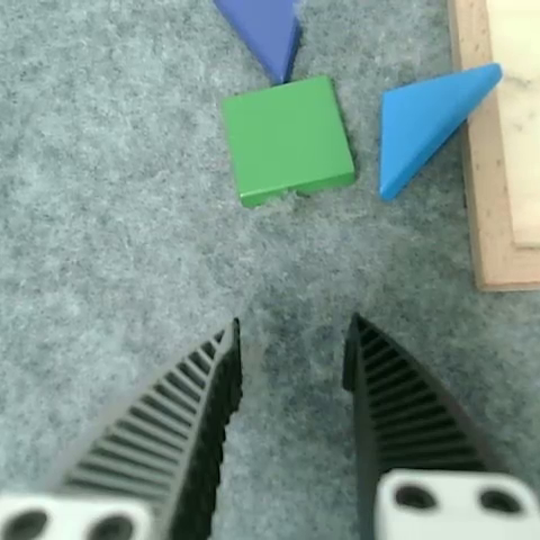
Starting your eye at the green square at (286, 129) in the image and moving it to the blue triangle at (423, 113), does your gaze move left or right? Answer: right
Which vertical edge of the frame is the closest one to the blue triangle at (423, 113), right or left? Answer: right
